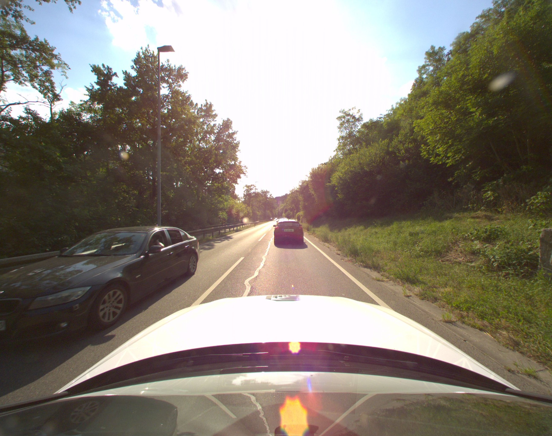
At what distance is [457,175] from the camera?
920 centimetres

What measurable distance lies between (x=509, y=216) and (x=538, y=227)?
3162 millimetres

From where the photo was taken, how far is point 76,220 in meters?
9.24

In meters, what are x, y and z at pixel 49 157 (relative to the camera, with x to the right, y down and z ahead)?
(-9.76, -2.46, 8.75)

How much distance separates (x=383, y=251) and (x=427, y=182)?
7.58 m

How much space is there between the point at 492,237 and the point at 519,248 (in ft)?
4.61

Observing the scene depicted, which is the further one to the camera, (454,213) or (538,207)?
(454,213)

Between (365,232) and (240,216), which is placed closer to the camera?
(365,232)

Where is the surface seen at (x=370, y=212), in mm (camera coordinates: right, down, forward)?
(7663, -373, 17510)

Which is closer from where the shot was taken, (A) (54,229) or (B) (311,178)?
(A) (54,229)

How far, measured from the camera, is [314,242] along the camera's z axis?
12648mm

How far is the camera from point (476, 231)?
5865mm

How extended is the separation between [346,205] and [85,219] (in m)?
16.7

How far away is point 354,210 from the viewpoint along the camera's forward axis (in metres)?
19.0

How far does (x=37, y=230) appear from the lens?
788 cm

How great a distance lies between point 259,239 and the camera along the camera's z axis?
48.8 feet

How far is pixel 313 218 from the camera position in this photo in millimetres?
34834

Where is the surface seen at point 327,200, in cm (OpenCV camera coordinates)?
(547, -189, 2400)

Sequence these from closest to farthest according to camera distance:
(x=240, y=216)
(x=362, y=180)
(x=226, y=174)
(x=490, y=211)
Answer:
(x=490, y=211) → (x=362, y=180) → (x=226, y=174) → (x=240, y=216)

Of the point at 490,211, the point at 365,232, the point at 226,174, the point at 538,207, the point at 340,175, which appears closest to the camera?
the point at 538,207

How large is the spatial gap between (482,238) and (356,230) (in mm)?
8197

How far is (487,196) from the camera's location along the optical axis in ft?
24.7

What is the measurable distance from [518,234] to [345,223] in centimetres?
1373
